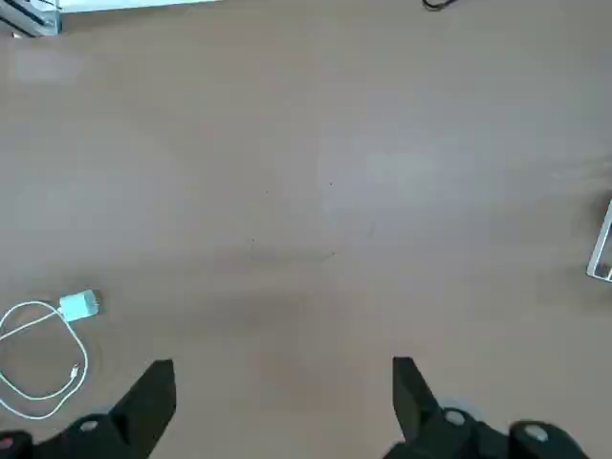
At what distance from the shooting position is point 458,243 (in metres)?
0.591

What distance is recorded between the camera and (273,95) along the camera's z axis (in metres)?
0.592

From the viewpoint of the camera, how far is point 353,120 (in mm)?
588

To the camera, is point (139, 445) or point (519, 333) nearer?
point (139, 445)

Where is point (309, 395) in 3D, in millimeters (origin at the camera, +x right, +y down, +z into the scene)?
(3, 275, 618)

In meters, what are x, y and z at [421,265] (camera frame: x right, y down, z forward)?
(0.184, 0.055, 0.596)

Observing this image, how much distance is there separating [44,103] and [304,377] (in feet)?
2.060

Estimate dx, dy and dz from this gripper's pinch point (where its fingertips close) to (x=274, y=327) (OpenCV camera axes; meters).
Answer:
(-0.045, 0.105, 0.459)

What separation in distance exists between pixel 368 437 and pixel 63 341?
54.6cm

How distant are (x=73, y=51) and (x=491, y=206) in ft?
2.370

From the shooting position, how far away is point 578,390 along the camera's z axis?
0.596 m

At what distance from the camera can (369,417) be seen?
2.020 ft

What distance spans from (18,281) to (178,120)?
1.283 feet

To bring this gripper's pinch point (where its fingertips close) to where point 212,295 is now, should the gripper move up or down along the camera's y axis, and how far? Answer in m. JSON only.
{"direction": "down", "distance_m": 0.052}

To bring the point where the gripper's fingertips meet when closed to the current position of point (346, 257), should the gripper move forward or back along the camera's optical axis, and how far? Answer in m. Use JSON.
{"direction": "forward", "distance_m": 0.446}

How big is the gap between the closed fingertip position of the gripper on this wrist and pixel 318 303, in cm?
45.8

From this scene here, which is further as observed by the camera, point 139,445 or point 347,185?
point 347,185

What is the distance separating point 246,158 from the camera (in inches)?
23.62

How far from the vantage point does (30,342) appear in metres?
0.636

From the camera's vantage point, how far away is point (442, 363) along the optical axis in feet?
1.983

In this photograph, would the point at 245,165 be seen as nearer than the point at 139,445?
No

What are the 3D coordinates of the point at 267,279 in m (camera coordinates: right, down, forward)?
(-0.066, 0.080, 0.610)

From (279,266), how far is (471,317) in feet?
1.060

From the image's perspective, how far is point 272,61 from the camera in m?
0.589

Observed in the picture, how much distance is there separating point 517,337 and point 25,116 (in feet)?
2.917
